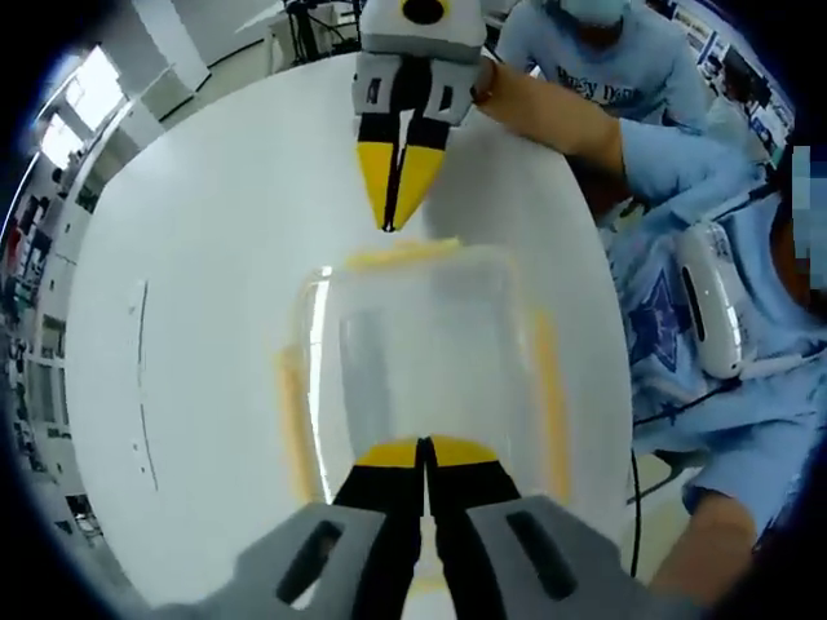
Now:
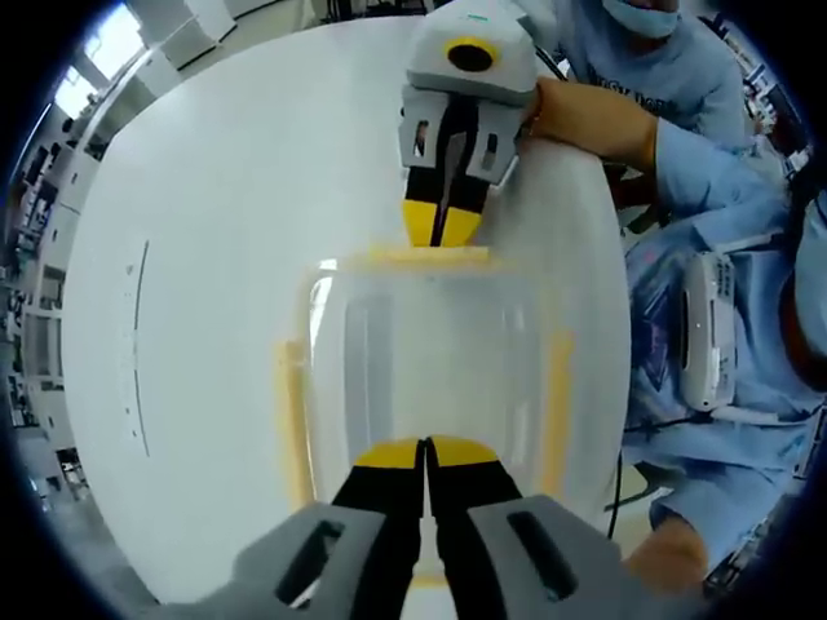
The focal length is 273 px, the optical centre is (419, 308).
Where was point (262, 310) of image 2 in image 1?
[260, 322]
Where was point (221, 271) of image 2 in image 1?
[221, 288]
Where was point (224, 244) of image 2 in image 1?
[223, 263]
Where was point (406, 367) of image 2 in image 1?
[401, 367]
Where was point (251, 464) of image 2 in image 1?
[251, 477]
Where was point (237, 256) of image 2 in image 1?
[235, 273]
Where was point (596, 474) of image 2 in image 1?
[611, 466]
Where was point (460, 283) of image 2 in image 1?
[449, 281]
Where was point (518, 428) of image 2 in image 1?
[522, 422]
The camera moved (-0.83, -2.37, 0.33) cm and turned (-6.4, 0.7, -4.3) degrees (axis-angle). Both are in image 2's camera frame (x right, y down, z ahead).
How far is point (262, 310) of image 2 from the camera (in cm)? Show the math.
Match in image 1: (260, 322)
Lens distortion: too large to triangulate
Depth by eye ≈ 20.6 cm
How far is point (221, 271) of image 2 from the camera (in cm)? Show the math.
Match in image 1: (221, 288)
Lens distortion: too large to triangulate
Depth by eye ≈ 21.0 cm
